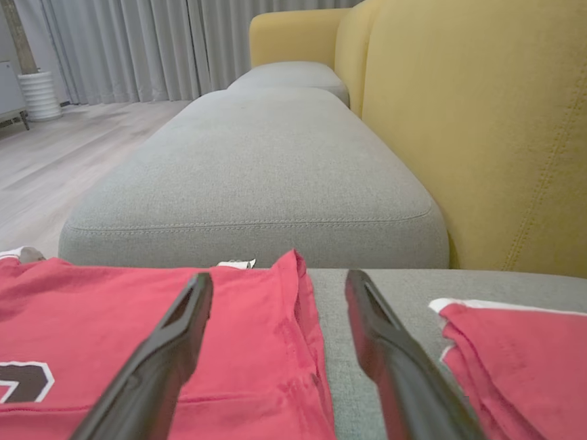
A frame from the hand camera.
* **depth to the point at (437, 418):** 5.9 centimetres
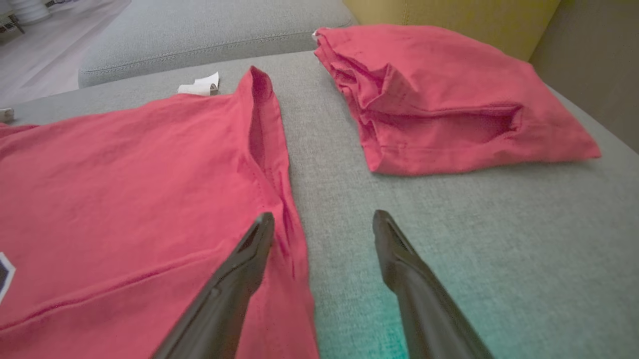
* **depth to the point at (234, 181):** 14.5 centimetres
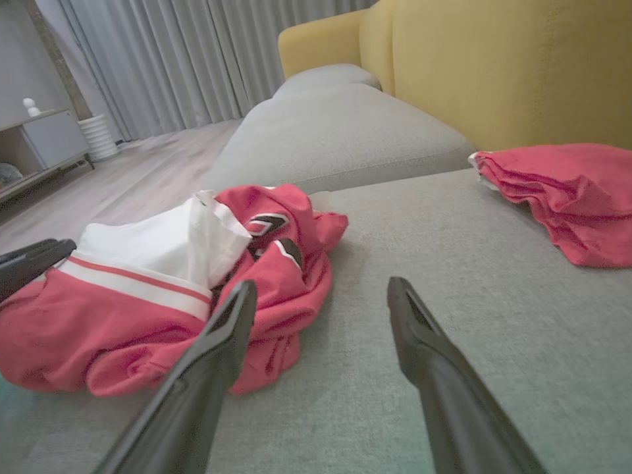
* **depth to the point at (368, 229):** 29.1 centimetres
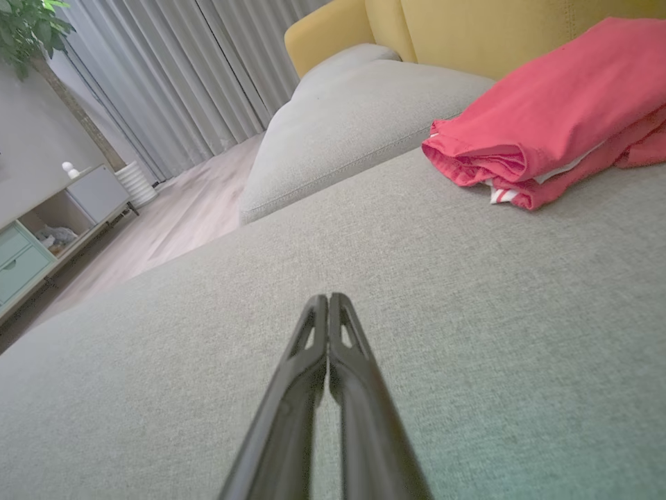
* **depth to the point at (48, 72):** 272.2 centimetres
